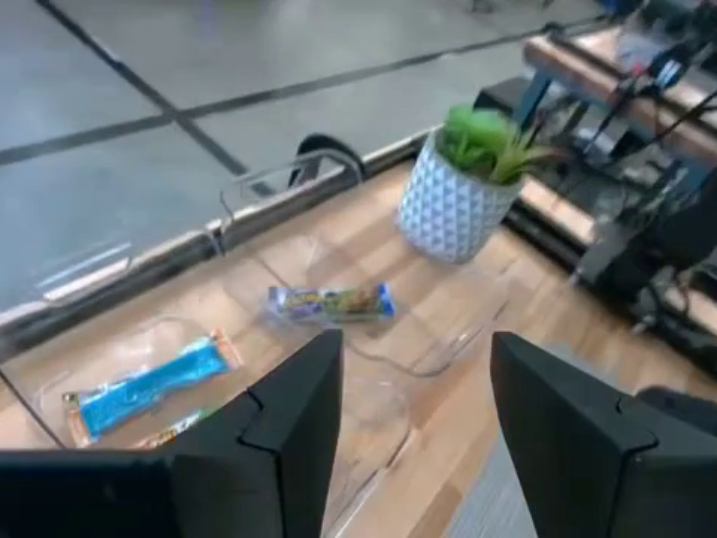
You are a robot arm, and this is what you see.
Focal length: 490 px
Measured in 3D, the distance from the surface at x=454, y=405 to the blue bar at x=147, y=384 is 0.3 metres.
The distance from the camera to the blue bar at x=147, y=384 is 0.4 metres.
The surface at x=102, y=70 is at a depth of 2.2 metres.
